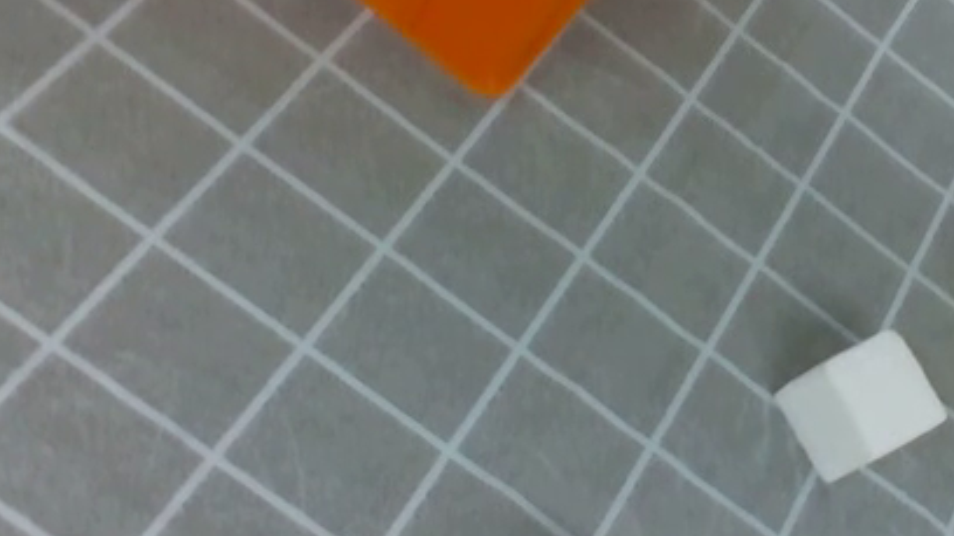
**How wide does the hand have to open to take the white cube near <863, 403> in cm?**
I'd estimate 4.2 cm.

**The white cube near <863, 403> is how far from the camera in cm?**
The depth is 41.9 cm.

